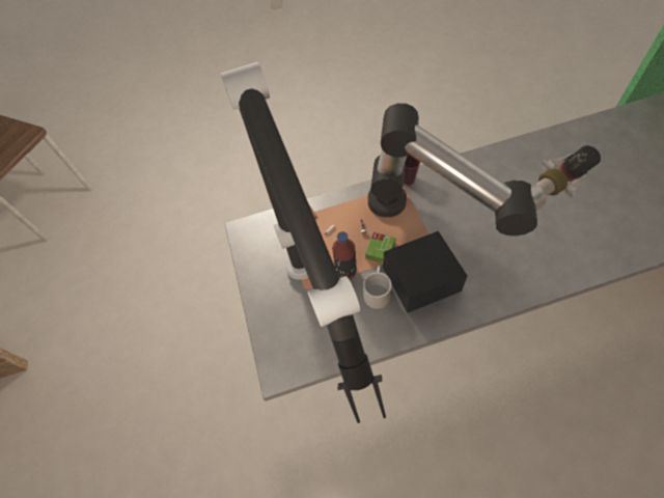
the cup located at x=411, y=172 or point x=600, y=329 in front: The cup located at x=411, y=172.
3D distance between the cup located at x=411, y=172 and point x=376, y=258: 32 centimetres.
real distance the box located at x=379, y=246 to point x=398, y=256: 11 centimetres.
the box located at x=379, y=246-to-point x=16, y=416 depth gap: 58 centimetres.
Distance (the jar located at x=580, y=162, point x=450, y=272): 44 centimetres.
